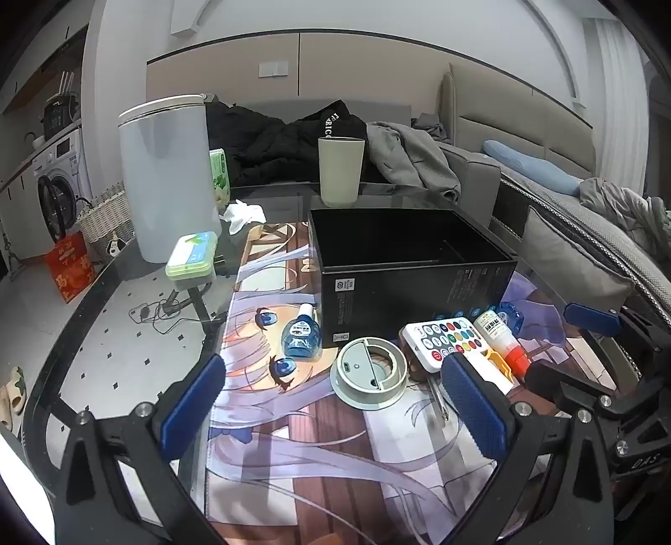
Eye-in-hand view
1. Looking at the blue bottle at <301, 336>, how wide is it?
About 2.9 centimetres
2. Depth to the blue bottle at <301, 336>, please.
About 19.2 centimetres
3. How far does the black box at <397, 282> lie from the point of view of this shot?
About 17.5 centimetres
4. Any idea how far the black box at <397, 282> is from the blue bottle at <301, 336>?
About 8.1 centimetres
